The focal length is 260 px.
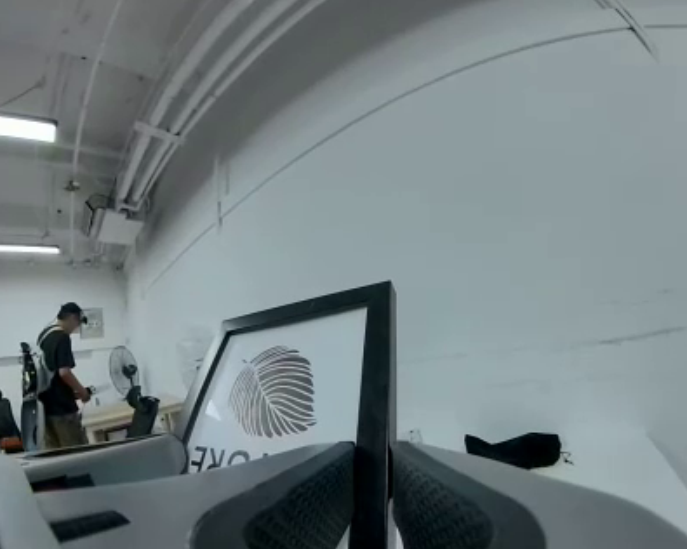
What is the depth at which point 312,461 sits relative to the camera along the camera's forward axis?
0.08 metres

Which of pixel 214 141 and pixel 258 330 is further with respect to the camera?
pixel 214 141

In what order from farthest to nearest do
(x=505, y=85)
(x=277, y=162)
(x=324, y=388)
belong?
(x=277, y=162) > (x=505, y=85) > (x=324, y=388)

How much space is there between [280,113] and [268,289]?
1.14 metres

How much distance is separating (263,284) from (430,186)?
106.3 centimetres

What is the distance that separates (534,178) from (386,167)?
0.57 meters

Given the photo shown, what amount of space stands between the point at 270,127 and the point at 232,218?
0.67m

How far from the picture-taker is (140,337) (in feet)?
12.27

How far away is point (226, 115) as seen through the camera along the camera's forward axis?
2158 millimetres

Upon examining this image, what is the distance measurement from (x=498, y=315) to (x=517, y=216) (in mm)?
332

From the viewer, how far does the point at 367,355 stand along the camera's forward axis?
0.425 ft

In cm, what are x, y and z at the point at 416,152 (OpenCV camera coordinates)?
(28.1, -49.7, 99.9)

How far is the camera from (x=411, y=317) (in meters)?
0.95

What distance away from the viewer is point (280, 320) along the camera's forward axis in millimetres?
166

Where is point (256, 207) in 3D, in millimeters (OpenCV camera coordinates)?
(-552, -431, 1661)

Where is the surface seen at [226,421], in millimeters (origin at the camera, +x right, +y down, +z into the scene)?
(-72, 85, 137)

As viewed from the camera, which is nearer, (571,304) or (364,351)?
(364,351)

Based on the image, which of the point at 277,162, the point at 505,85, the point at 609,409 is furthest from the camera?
the point at 277,162

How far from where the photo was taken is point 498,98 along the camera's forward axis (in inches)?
31.74

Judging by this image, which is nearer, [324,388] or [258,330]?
[324,388]

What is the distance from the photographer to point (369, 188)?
1.13 metres

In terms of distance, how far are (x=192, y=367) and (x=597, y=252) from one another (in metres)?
2.21

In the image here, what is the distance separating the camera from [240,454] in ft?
0.41
